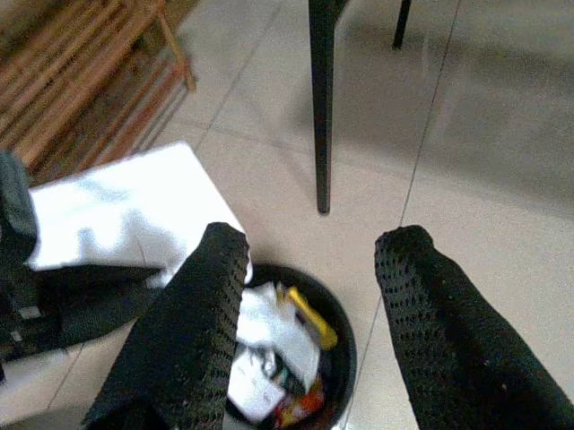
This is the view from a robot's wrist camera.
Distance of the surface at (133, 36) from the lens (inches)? 30.9 inches
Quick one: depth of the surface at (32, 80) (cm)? 76.1 centimetres
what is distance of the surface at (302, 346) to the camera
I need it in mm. 535 millimetres
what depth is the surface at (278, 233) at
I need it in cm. 82.9 centimetres
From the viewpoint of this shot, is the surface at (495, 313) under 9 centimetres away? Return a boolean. true
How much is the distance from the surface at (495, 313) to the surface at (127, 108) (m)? 1.081 metres
